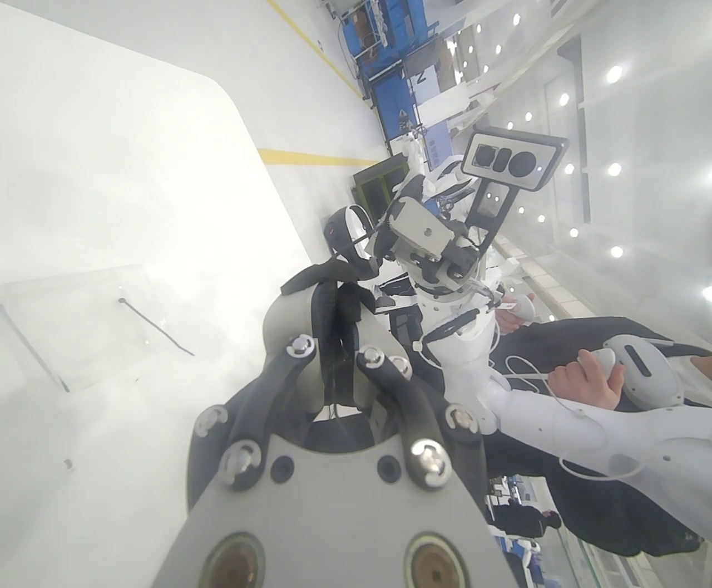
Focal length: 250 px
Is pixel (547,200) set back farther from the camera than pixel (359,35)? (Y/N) Y
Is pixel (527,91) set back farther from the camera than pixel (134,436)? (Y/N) Y
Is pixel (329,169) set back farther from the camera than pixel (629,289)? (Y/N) N
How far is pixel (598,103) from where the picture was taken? 4.32 metres
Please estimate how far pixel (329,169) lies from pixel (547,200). 5.88 metres
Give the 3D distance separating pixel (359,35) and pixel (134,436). 6.33 metres
